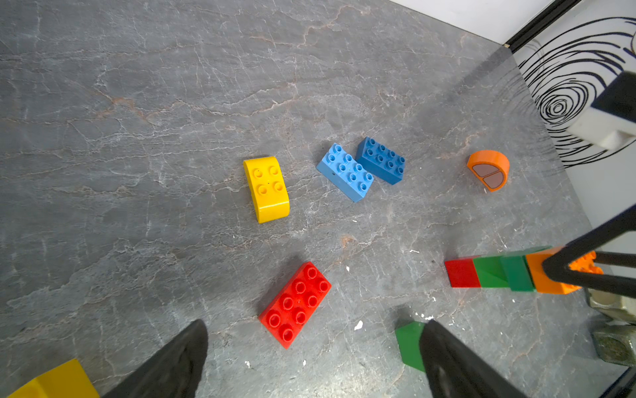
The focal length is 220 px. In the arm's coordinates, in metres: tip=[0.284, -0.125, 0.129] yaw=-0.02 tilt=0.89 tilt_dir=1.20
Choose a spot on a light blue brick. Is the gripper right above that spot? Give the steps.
Light blue brick: pixel (341, 169)
Going straight down, the gripper lands at: (267, 308)
Gap right in the picture ≈ 0.075 m
Gap up in the picture ≈ 0.136 m
Picture right, in the arm's axes = (cos(yaw), sin(yaw)) = (cos(-0.02), sin(-0.02)) = (1.000, -0.020)
Picture up, in the arm's axes = (-sin(yaw), cos(yaw)) = (0.020, 1.000)
Move = gap right · picture right + gap up · picture up = 0.075 · (1.000, -0.020) + 0.136 · (0.020, 1.000) = (0.078, 0.135) m
New position = tip + move = (0.284, -0.125) + (0.078, 0.135) = (0.362, 0.010) m
Length of the move = √(0.078² + 0.135²) = 0.156 m
Lined up (within 0.02 m)? 0.156 ≥ 0.02, so no
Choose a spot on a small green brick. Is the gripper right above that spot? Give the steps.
Small green brick: pixel (409, 333)
Going straight down, the gripper lands at: (267, 308)
Gap right in the picture ≈ 0.148 m
Gap up in the picture ≈ -0.028 m
Picture right, in the arm's axes = (cos(yaw), sin(yaw)) = (cos(-0.02), sin(-0.02)) = (1.000, -0.020)
Picture up, in the arm's axes = (-sin(yaw), cos(yaw)) = (0.020, 1.000)
Move = gap right · picture right + gap up · picture up = 0.148 · (1.000, -0.020) + (-0.028) · (0.020, 1.000) = (0.147, -0.031) m
New position = tip + move = (0.284, -0.125) + (0.147, -0.031) = (0.431, -0.156) m
Length of the move = √(0.147² + (-0.031)²) = 0.150 m
Lined up (within 0.02 m)? 0.150 ≥ 0.02, so no
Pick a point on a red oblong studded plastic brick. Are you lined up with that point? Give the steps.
Red oblong studded plastic brick: pixel (288, 312)
Going straight down, the gripper lands at: (267, 308)
Gap right in the picture ≈ 0.018 m
Gap up in the picture ≈ -0.005 m
Picture right, in the arm's axes = (cos(yaw), sin(yaw)) = (cos(-0.02), sin(-0.02)) = (1.000, -0.020)
Picture up, in the arm's axes = (-sin(yaw), cos(yaw)) = (0.020, 1.000)
Move = gap right · picture right + gap up · picture up = 0.018 · (1.000, -0.020) + (-0.005) · (0.020, 1.000) = (0.018, -0.005) m
New position = tip + move = (0.284, -0.125) + (0.018, -0.005) = (0.302, -0.130) m
Length of the move = √(0.018² + (-0.005)²) = 0.019 m
Lined up (within 0.02 m)? 0.019 < 0.02, so yes
